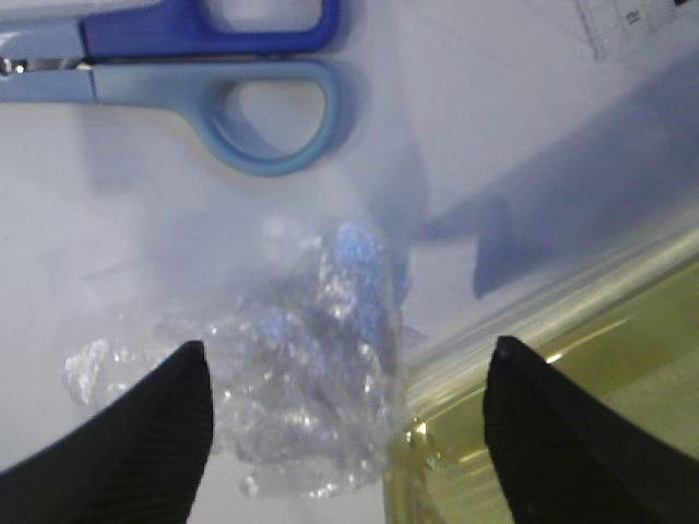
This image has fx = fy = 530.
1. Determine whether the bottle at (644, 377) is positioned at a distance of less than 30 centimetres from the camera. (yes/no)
yes
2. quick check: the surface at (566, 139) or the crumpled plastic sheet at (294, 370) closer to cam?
the surface at (566, 139)
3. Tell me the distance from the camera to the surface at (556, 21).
around 12.2 centimetres
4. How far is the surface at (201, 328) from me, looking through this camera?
around 15.6 centimetres
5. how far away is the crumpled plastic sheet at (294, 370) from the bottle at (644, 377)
around 10.4 centimetres
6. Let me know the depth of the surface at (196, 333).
around 15.7 centimetres
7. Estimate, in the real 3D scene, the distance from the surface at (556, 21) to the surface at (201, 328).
around 12.2 centimetres
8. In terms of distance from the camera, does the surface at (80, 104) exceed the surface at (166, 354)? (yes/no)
no
